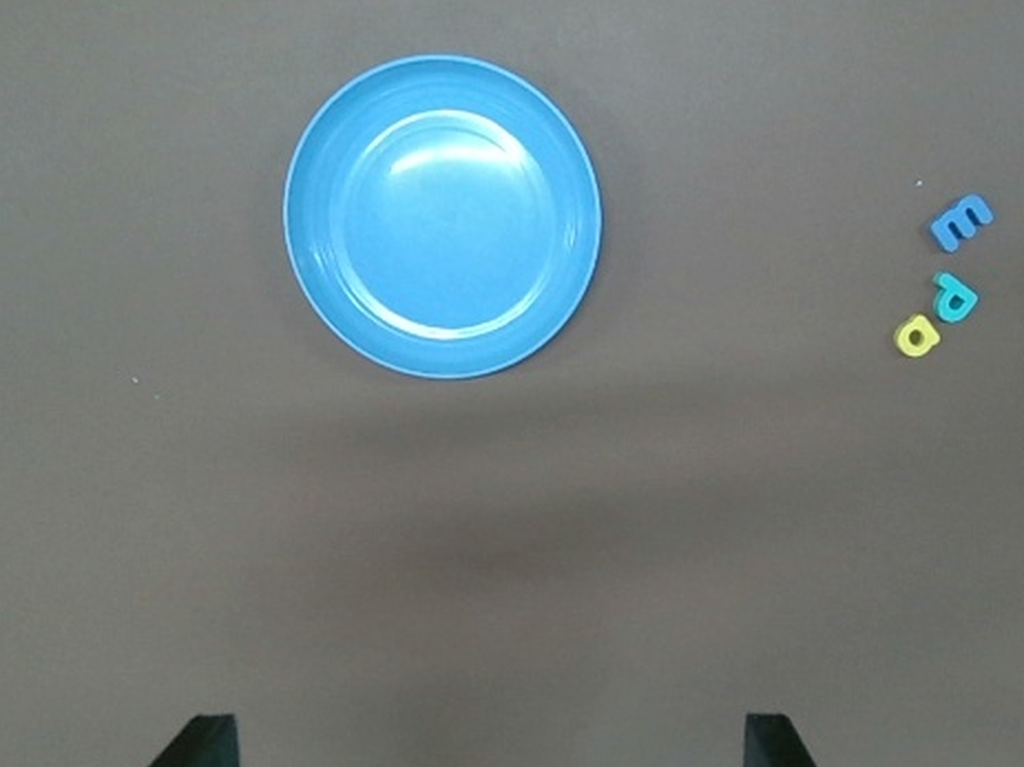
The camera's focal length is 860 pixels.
What's the minimum gripper opening that fits around the blue plate at (441, 184) (inches)? Format: JSON
Answer: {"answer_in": 7.8}
